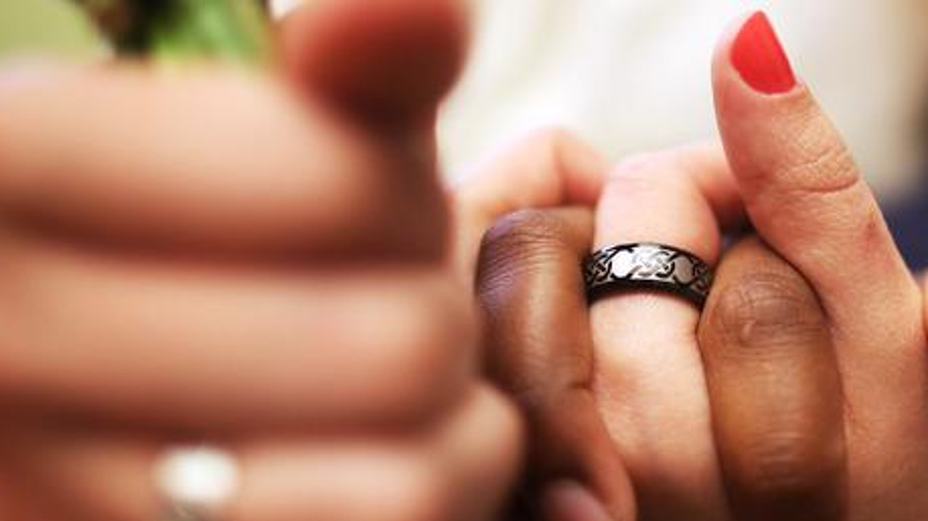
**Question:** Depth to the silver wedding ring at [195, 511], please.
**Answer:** 18.6cm from the camera.

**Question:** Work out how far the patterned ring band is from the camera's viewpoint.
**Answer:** Close to 29.0cm.

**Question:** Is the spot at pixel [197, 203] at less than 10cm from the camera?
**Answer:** no

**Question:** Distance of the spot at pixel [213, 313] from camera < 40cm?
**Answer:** yes

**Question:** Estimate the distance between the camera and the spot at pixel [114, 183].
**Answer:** Estimated at 18.2cm.

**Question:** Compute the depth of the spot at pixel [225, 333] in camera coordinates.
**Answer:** The spot at pixel [225, 333] sits about 18.4cm away.

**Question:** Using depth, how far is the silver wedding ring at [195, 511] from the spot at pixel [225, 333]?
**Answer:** Estimated: 2.1cm.

